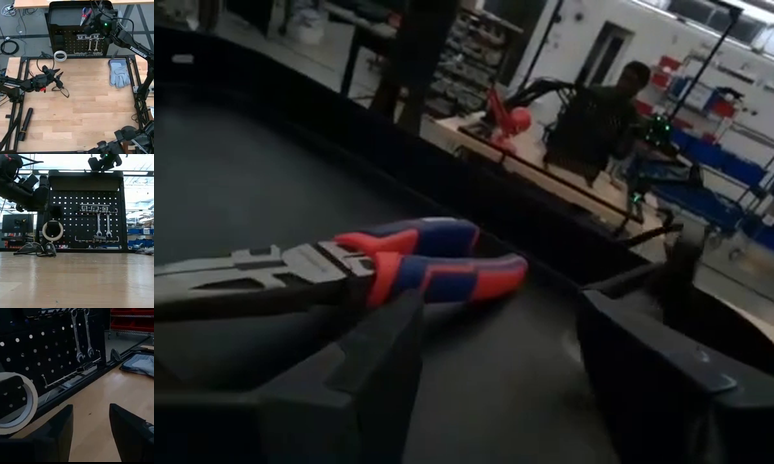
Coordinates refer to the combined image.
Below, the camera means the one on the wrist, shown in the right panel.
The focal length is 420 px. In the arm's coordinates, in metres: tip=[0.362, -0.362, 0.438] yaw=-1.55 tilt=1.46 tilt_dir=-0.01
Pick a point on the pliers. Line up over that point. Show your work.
Pliers: at (372, 274)
Where the gripper would land: (432, 442)
Error right in the image ≈ -0.034 m
Error up in the image ≈ 0.035 m
Image right, in the arm's axes = (cos(yaw), sin(yaw)) = (cos(-1.55), sin(-1.55)) = (0.021, -1.000)
Image up, in the arm's axes = (-sin(yaw), cos(yaw)) = (1.000, 0.021)
Move = error right · image right + error up · image up = -0.034 · (0.021, -1.000) + 0.035 · (1.000, 0.021) = (0.034, 0.035) m
Target = tip + move = (0.362, -0.362) + (0.034, 0.035) = (0.396, -0.327) m
Length of the move = √(0.034² + 0.035²) = 0.049 m
Lined up before moving (within 0.02 m)? 0.049 ≥ 0.02, so no
